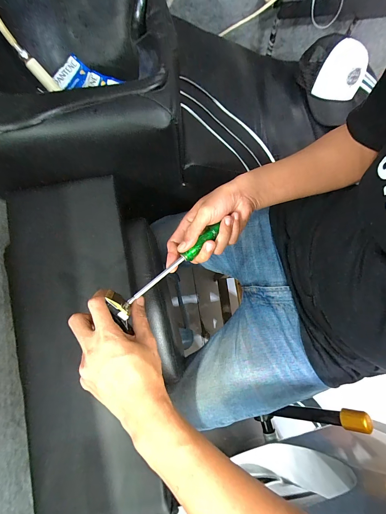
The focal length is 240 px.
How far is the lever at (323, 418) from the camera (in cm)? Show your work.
Endpoints: (274, 412), (373, 429)
True size ≈ 18.3 cm
Size in the image = √((373 - 274)² + (429 - 412)²) = 100 px
Distance from the camera = focal length × true size / size in the image = 240 × 18.3 / 100 = 43.9 cm
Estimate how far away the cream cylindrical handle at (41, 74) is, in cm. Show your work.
Endpoints: (27, 59), (56, 91)
True size ≈ 9.3 cm
Size in the image = √((56 - 27)² + (91 - 59)²) = 43 px
Distance from the camera = focal length × true size / size in the image = 240 × 9.3 / 43 = 51.9 cm
